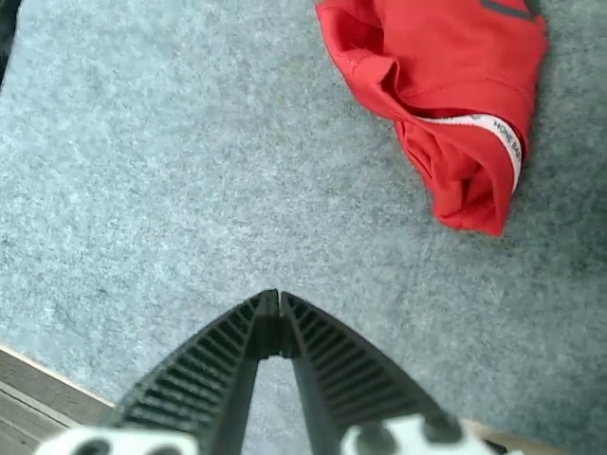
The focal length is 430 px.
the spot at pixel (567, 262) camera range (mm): 242
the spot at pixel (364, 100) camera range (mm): 224
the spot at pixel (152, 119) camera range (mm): 328
